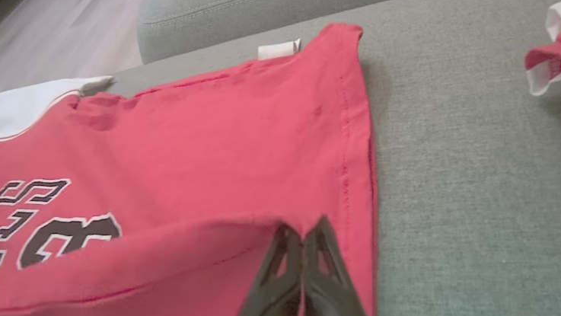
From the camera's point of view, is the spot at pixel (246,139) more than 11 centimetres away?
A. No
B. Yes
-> B
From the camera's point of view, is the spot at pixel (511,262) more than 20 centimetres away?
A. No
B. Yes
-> A
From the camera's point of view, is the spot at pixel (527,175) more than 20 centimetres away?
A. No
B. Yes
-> A
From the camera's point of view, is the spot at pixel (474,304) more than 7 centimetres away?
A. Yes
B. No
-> A
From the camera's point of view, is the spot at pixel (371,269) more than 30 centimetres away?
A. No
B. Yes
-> A
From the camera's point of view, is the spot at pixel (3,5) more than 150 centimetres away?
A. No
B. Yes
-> B
